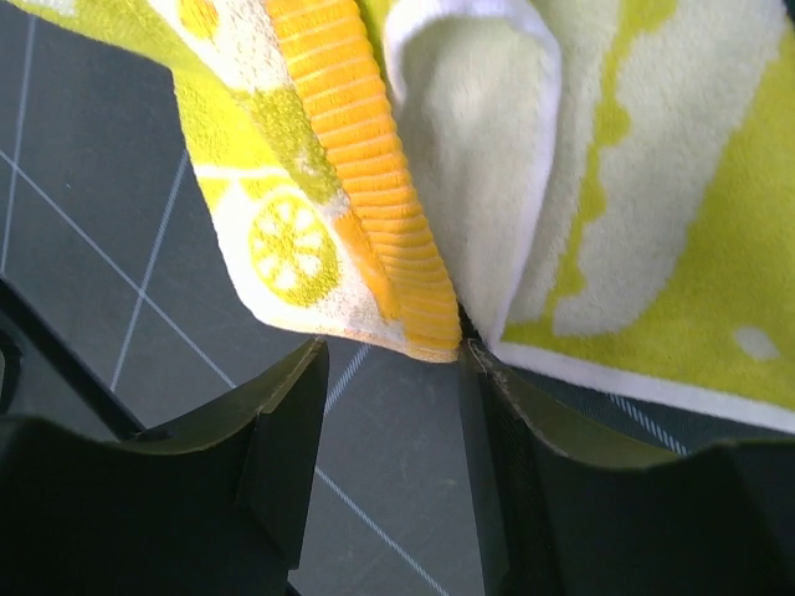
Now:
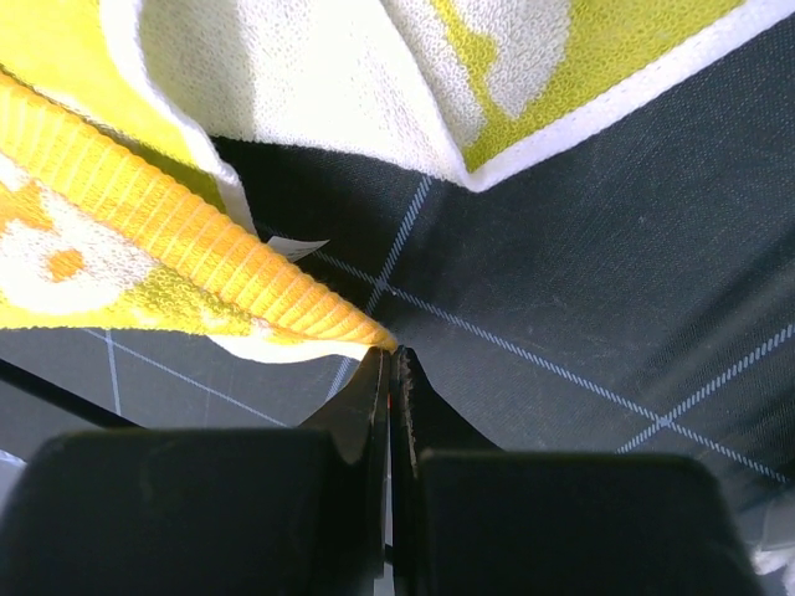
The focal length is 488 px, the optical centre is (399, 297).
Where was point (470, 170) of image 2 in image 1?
moved
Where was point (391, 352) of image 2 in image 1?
moved
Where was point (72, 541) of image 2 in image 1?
on the gripper
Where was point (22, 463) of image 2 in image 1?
on the gripper
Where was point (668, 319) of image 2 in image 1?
out of view
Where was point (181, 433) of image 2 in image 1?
on the gripper
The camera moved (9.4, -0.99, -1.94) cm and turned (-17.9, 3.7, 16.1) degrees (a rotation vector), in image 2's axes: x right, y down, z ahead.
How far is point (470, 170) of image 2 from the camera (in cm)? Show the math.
Match in image 1: it moved, so can't triangulate
Estimated depth ~ 12.1 cm
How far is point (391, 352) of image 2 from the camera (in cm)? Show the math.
Match in image 1: it moved, so can't triangulate
Estimated depth ~ 14.0 cm
